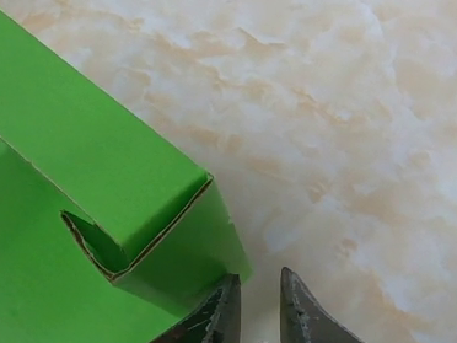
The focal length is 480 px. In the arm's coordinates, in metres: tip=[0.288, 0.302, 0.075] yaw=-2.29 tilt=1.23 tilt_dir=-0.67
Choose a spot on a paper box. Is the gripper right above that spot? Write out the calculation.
Paper box: at (52, 241)
Going straight down, the gripper lands at: (277, 314)
Offset right in the picture ≈ -0.090 m
Offset up in the picture ≈ 0.026 m
Picture right, in the arm's axes = (cos(yaw), sin(yaw)) = (cos(-2.29), sin(-2.29)) = (-0.659, -0.752)
Picture up, in the arm's axes = (-sin(yaw), cos(yaw)) = (0.752, -0.659)
Move = offset right × picture right + offset up × picture up = -0.090 × (-0.659, -0.752) + 0.026 × (0.752, -0.659) = (0.079, 0.051) m
New position = tip + move = (0.288, 0.302) + (0.079, 0.051) = (0.367, 0.353) m
Distance to move = √(0.079² + 0.051²) = 0.094 m
Lined up (within 0.02 m)? 0.094 ≥ 0.02, so no
